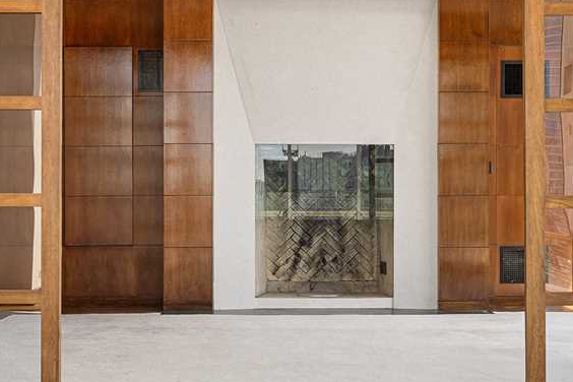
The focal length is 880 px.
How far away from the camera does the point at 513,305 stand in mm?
7581

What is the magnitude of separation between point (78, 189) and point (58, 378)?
401cm

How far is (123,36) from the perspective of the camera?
773cm

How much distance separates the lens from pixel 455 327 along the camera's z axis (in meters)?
6.41

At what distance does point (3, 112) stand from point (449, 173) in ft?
14.4

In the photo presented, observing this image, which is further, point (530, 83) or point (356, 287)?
point (356, 287)

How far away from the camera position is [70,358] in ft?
17.2

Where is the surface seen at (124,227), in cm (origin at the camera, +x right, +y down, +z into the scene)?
(-143, 32, 775)

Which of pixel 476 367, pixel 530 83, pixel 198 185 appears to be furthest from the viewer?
pixel 198 185

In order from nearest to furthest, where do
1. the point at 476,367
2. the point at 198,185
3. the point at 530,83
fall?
the point at 530,83
the point at 476,367
the point at 198,185

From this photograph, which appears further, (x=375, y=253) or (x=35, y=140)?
(x=375, y=253)

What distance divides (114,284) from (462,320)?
3.05m

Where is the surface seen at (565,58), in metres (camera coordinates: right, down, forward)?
(1.22, -0.58, 3.85)

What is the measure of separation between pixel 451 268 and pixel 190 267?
7.19 ft

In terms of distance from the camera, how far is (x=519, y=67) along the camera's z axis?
7815 mm

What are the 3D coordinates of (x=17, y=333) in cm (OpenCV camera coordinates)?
(-119, 63, 389)

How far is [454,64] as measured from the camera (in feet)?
24.2

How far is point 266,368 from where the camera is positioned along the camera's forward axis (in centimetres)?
493

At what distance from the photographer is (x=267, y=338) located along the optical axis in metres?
5.94

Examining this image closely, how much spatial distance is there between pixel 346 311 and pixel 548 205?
369 centimetres

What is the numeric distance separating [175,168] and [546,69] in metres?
4.14

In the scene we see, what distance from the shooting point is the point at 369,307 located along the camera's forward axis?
749 centimetres

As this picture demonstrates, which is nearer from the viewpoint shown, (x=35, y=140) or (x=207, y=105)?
(x=35, y=140)
